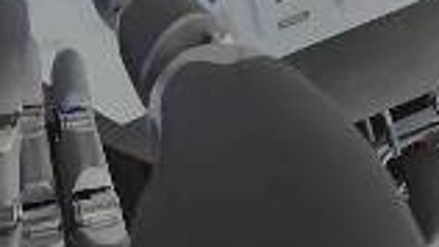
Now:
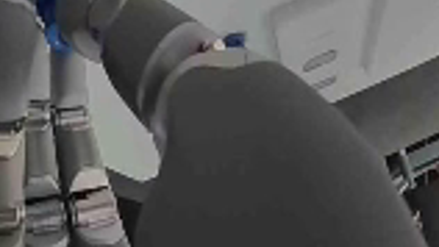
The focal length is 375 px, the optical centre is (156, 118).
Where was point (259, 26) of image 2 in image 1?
out of view
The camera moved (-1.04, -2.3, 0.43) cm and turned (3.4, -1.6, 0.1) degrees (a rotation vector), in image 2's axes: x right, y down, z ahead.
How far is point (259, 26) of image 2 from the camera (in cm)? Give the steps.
Match in image 1: out of view, so can't triangulate
Estimated depth ~ 18.7 cm
